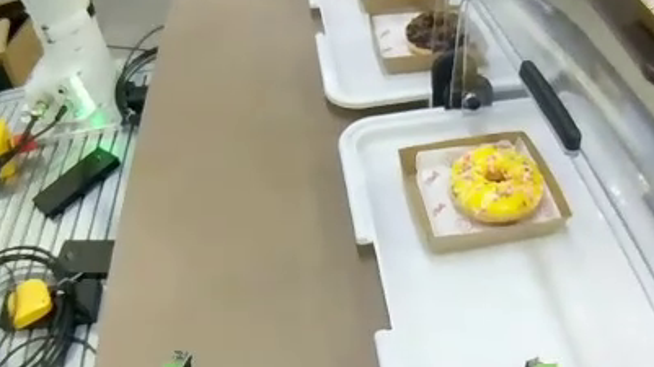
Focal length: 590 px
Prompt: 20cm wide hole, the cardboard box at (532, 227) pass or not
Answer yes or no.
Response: Yes

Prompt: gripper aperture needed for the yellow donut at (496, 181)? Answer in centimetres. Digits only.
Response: 9.2

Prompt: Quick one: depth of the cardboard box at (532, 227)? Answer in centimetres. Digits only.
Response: 53.6

